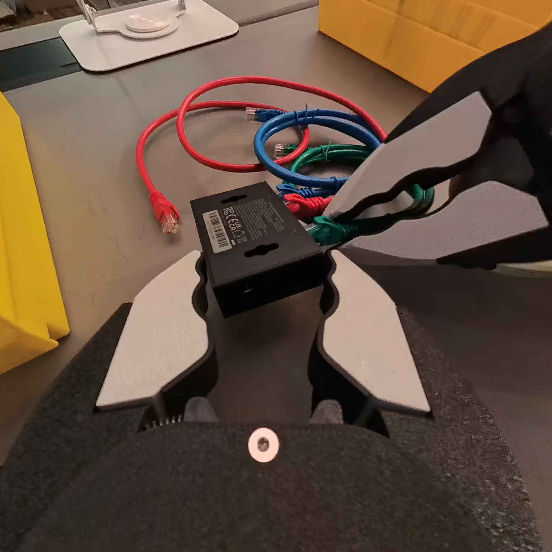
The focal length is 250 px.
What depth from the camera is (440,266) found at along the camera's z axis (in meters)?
0.191

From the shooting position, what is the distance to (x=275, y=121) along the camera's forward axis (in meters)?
0.218

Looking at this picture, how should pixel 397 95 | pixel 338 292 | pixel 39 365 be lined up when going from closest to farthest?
pixel 338 292 < pixel 39 365 < pixel 397 95

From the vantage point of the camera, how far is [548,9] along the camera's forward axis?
0.189 meters

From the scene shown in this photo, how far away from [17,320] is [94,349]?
0.076 m

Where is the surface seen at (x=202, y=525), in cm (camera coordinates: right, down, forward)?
(-1.2, 3.9, 4.1)

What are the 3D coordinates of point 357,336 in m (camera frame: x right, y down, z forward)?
(0.025, 0.018, 0.080)

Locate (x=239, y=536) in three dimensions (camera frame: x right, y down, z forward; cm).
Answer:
(-0.6, 4.0, 4.0)

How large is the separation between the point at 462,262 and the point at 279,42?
404mm

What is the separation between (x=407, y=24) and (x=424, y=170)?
27.3cm

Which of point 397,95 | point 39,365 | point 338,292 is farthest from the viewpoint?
point 397,95

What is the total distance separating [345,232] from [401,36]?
0.297 metres

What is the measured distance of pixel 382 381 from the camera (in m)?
0.068

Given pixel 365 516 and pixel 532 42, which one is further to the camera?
pixel 532 42

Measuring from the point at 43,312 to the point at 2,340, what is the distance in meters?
0.030

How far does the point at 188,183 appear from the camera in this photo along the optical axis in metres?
0.221

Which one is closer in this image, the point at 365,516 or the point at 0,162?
the point at 365,516

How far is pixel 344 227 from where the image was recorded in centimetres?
14.7

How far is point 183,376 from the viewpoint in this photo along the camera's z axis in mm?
66

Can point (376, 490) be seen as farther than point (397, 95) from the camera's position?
No

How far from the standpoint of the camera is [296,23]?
1.230ft

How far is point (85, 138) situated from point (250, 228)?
239 millimetres

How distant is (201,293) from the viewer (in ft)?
0.326
